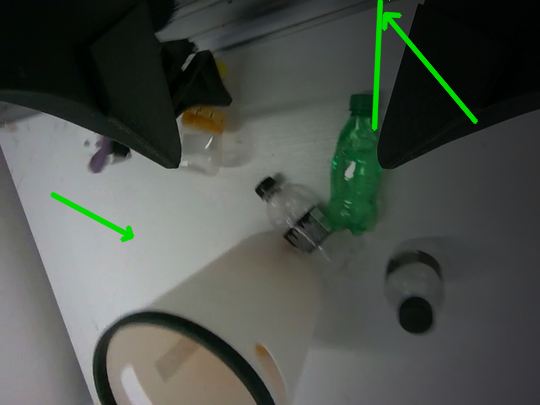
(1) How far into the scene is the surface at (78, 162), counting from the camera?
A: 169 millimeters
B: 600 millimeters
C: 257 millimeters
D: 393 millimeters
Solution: B
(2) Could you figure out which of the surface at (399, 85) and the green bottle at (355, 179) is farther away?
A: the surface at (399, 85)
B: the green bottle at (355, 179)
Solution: B
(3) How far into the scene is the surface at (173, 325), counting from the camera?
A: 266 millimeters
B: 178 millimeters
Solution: A
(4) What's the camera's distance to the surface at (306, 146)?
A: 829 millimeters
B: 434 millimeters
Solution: B
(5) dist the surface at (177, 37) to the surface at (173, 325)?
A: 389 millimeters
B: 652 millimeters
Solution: A
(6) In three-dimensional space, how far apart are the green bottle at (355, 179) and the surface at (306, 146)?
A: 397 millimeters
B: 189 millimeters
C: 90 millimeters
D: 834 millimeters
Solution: C
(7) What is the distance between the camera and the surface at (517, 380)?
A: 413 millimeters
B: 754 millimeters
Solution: A
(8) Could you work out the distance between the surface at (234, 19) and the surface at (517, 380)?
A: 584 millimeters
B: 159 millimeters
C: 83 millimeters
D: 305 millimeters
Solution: A
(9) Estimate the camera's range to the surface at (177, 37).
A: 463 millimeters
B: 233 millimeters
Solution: A
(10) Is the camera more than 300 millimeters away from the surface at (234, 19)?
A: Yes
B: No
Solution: A
